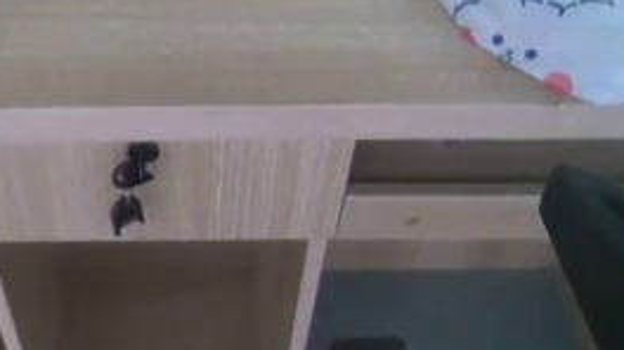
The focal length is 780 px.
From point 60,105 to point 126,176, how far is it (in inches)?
2.65

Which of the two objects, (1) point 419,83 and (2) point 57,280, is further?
(2) point 57,280

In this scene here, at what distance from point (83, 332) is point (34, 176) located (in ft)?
1.749

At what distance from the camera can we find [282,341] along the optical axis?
810 millimetres

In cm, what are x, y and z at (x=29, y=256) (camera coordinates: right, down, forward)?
(-28.3, 8.2, 74.9)

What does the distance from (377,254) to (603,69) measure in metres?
0.764

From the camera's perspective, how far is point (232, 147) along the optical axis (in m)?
0.543

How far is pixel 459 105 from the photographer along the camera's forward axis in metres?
0.532

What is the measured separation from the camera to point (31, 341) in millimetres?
756

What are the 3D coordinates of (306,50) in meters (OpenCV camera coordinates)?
(-0.006, -0.084, 0.552)

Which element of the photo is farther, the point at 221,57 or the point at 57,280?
the point at 57,280

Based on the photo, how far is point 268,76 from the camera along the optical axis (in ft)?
1.734

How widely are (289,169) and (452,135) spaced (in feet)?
0.366

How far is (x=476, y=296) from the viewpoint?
1292 mm

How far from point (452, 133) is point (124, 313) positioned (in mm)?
640

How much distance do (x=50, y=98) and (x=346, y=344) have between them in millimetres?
802

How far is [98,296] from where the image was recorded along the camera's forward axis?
1.045m

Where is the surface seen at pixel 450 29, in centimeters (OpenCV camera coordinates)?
(9.4, -10.1, 58.7)

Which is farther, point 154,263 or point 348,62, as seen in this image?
point 154,263

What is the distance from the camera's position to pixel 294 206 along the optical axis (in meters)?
0.596

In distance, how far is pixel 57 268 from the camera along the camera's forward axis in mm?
925

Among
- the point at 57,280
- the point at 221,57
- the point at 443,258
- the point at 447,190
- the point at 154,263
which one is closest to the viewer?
the point at 221,57

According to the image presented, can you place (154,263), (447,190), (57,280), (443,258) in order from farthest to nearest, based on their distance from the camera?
(443,258), (154,263), (57,280), (447,190)
